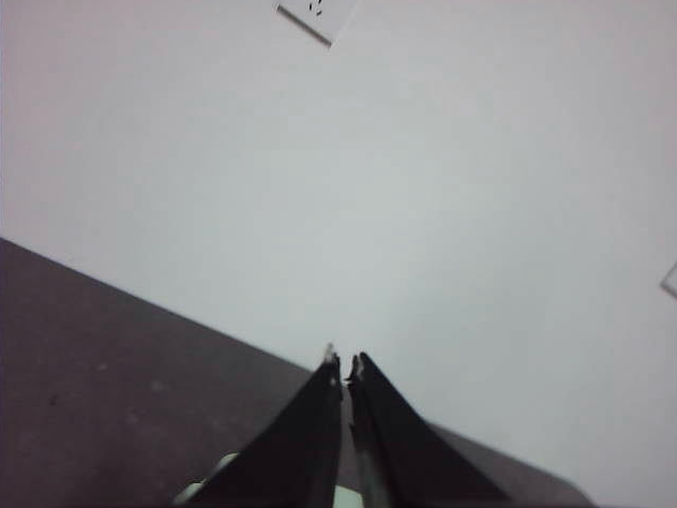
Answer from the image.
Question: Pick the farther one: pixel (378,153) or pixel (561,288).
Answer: Pixel (561,288).

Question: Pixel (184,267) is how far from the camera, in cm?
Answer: 74.7 cm.

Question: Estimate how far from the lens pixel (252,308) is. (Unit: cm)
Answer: 79.3 cm.

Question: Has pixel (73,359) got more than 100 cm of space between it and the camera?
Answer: No.

